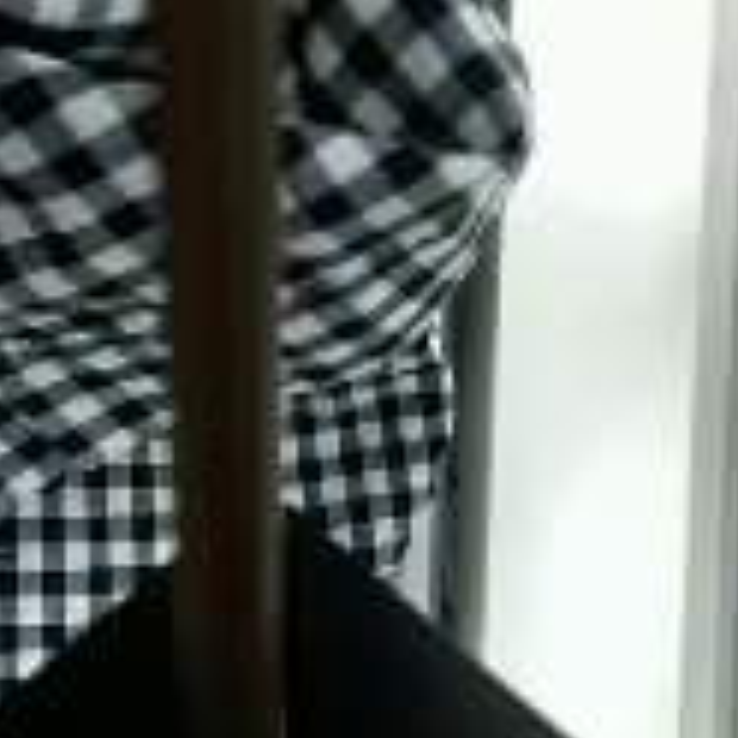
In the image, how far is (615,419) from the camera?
38.6 centimetres

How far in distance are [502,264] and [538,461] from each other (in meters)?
0.052

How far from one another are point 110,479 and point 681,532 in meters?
0.166

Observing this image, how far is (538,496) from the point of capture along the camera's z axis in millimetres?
379

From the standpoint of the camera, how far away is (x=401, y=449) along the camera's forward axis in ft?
1.072

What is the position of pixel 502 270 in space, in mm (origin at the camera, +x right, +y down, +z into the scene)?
(34, -25, 371)

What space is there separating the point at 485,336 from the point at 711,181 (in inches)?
3.08

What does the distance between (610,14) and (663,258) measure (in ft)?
0.215

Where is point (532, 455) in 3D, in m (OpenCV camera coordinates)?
(0.042, 0.022, 0.377)

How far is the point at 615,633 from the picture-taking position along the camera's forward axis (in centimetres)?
39.1

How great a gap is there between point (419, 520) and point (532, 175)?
93mm

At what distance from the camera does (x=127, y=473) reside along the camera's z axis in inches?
12.32

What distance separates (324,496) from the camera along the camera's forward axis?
0.325m

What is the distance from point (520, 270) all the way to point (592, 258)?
0.021 meters

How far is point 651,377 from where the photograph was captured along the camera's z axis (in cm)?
39.0

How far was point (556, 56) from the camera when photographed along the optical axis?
372mm

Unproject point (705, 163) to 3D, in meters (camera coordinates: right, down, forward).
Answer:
(0.089, -0.055, 0.393)

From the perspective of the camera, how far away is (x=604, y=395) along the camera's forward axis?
38.5 cm
